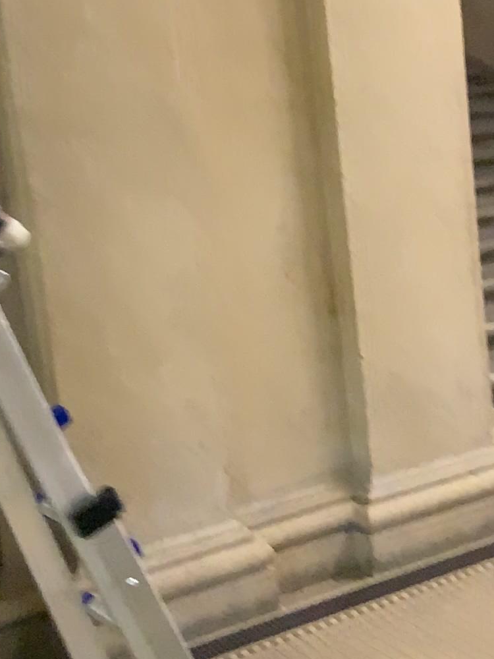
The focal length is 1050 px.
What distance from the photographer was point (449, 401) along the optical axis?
3845 mm

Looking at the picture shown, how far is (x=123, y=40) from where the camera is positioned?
3088mm

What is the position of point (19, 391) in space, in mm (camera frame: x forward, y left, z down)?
(1806, 391, 107)

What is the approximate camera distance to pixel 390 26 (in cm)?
353

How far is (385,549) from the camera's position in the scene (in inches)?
144

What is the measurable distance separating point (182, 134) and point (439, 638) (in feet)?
5.54

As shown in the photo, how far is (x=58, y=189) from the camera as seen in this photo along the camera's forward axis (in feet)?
9.92

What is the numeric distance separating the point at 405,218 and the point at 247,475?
1.04 metres

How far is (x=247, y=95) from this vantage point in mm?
3413

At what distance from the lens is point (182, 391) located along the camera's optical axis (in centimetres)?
334

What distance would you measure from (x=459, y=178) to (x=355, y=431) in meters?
0.97

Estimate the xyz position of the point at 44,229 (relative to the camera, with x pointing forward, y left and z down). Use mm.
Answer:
(3016, 585, -291)

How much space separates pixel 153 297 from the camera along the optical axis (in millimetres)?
3230

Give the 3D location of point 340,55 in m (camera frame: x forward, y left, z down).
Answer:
(3.45, -0.31, -0.91)

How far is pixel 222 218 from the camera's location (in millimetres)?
3394
